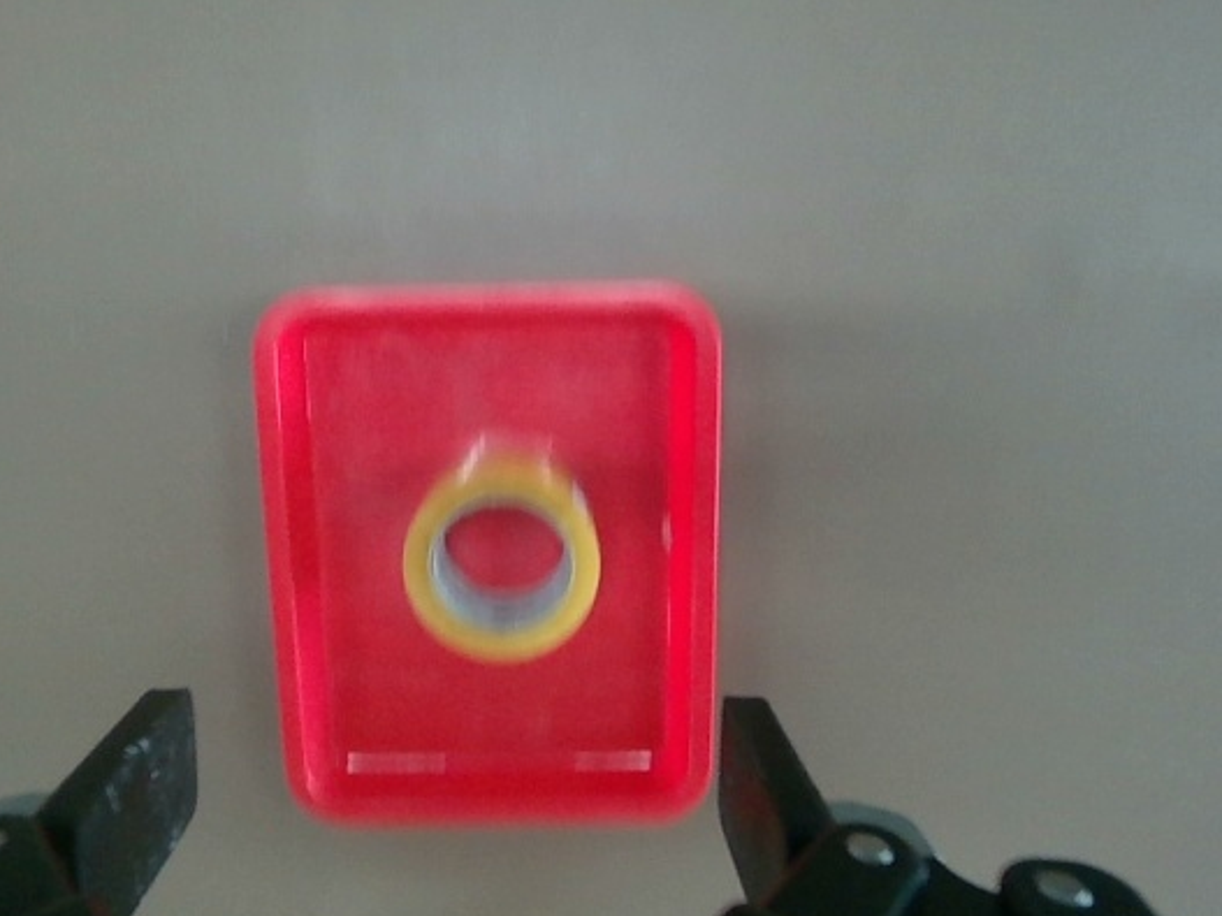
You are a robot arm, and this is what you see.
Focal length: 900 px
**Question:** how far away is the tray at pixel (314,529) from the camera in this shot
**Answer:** around 55.4 cm

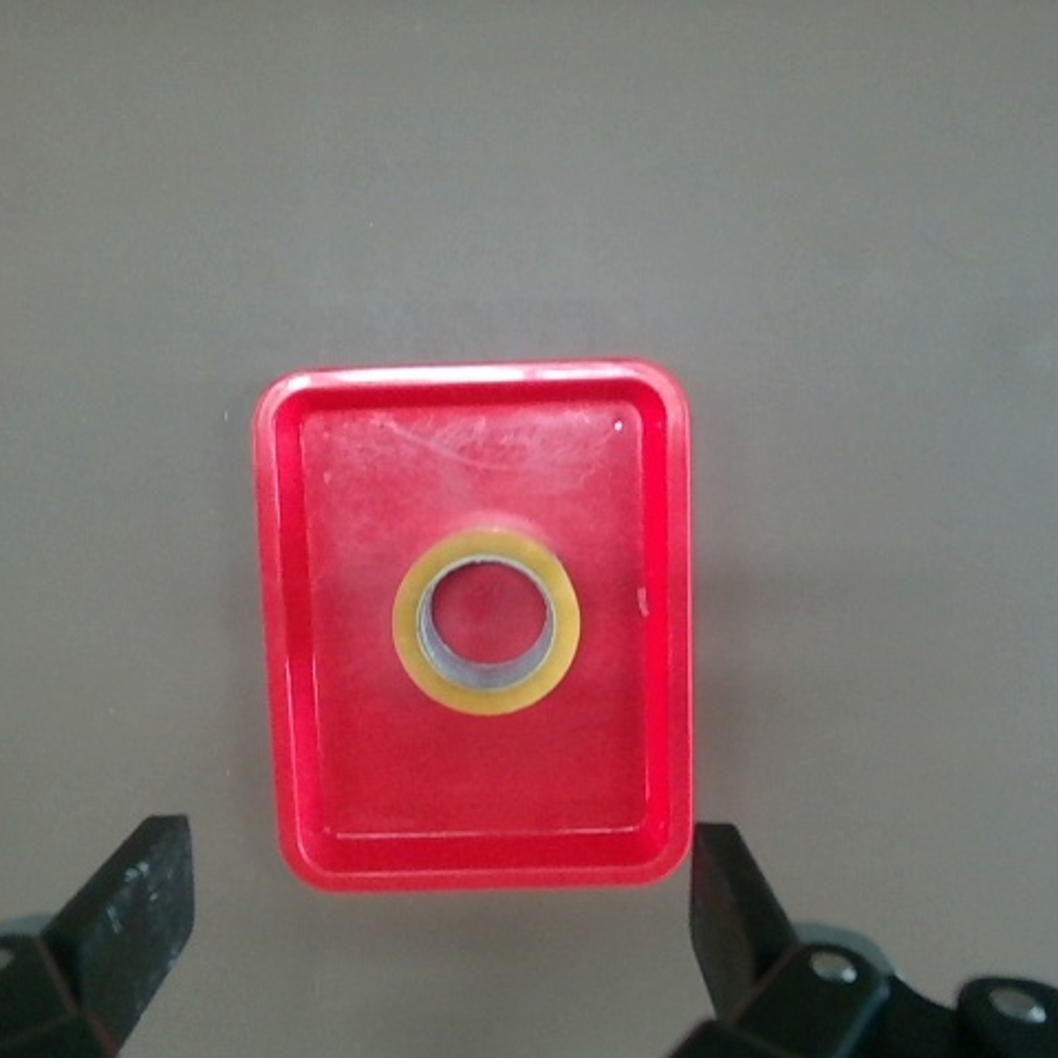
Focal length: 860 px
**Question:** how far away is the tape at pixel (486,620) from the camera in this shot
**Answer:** around 55.9 cm

